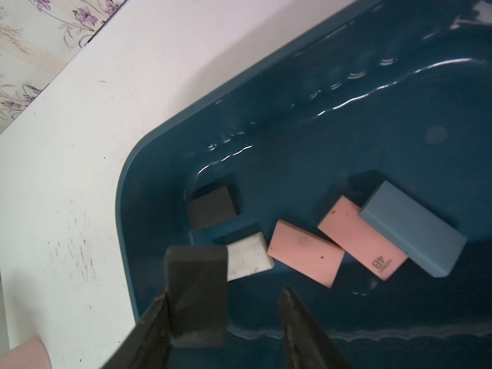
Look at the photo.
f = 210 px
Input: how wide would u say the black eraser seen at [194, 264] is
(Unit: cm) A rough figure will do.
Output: 2 centimetres
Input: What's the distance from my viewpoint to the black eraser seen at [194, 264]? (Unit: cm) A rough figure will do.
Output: 8 centimetres
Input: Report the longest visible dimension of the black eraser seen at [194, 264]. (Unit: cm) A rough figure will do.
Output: 4 centimetres
